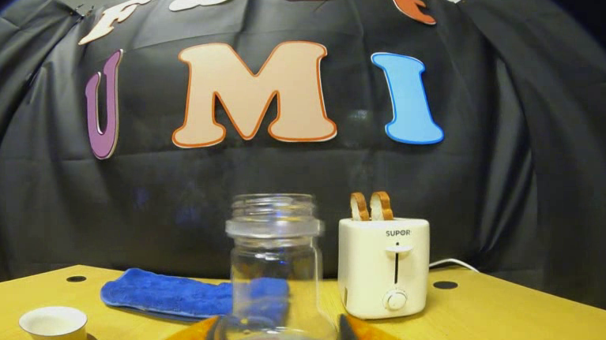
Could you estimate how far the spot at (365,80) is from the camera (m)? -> 0.68 metres.
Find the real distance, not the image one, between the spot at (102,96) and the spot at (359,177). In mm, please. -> 865 millimetres.
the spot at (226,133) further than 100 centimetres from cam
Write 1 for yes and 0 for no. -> 0
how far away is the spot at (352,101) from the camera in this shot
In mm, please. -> 664 millimetres.
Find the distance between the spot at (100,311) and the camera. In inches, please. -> 11 inches.
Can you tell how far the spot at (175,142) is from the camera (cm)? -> 60 centimetres.
